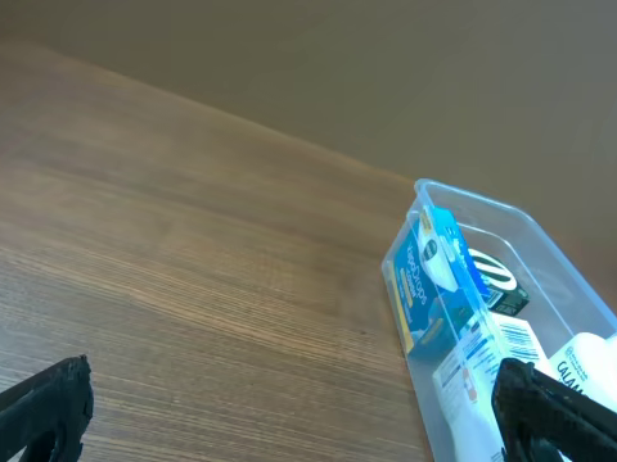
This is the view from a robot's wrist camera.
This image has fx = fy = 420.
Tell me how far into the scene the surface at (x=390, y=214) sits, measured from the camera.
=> Roughly 0.532 metres.
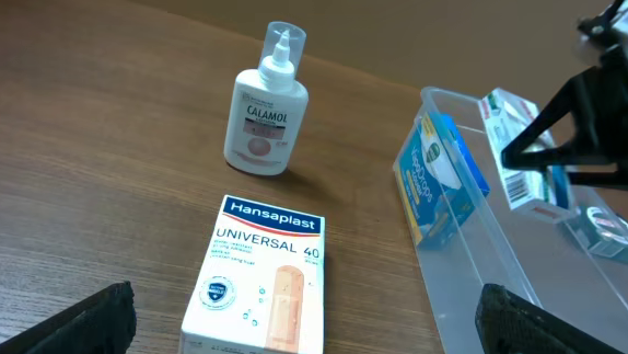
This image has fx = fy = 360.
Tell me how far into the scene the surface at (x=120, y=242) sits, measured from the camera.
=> Roughly 0.256 metres.
